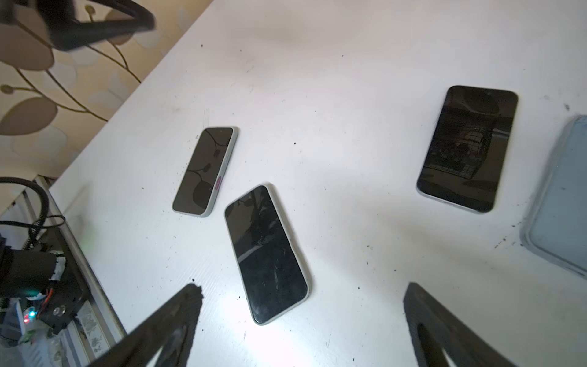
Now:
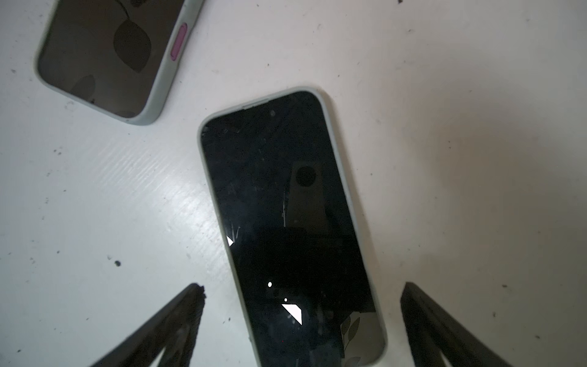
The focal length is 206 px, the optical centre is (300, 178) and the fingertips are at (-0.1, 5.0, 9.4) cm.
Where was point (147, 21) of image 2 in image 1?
[209, 177]
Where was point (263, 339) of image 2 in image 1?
[252, 297]
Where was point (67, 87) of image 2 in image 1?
[181, 210]
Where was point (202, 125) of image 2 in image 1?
[225, 209]
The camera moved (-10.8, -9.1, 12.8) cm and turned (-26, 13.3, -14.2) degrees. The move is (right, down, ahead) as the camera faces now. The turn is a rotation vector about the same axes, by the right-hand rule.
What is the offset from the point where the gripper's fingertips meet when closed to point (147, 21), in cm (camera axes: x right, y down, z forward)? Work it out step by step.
Same point in image 1: (209, 177)
Lens distortion: small, but non-square pixels can throw off triangulation
Depth by eye ~ 11.6 cm
Right of the camera ~ -8.7 cm
Down from the camera ~ -8.3 cm
Offset = (right, down, depth) - fingertips = (-8.7, -8.3, 11.6) - (-0.1, 5.0, 9.4) = (-8.6, -13.3, 2.2) cm
If I closed now, would that point be between the fingertips? no
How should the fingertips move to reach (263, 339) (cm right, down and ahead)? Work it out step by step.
Same point in image 1: (252, 297)
Lens distortion: small
With the camera's turn undone = (252, 297) rotated by (26, -13.3, 14.2) degrees = (191, 178)
Disparity in y = 178 - 339 = -161 px
Pixels from centre = 178 - 178 = 0 px
Depth = (focal length * move down - pixels from centre * move ahead) / disparity = (206 * (-9.1) - 0 * 12.8) / (-161) = (-1874.6 - 0) / (-161) = -1874.6 / (-161) = 11.6 cm
Right of the camera ~ -2.2 cm
Down from the camera ~ 8.5 cm
Offset = (right, down, depth) - fingertips = (-2.2, 8.5, 11.6) - (-0.1, 5.0, 9.4) = (-2.1, 3.5, 2.2) cm
If I closed now, would that point be between the fingertips? no
